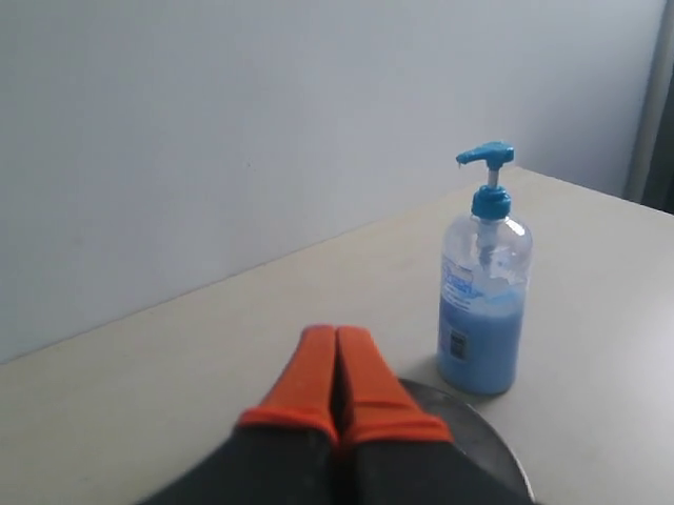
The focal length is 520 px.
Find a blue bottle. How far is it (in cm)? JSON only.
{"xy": [481, 305], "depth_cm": 49.7}
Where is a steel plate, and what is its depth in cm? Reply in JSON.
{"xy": [487, 447], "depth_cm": 48.2}
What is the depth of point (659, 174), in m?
1.52
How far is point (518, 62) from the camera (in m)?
0.97
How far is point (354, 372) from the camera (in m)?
0.09
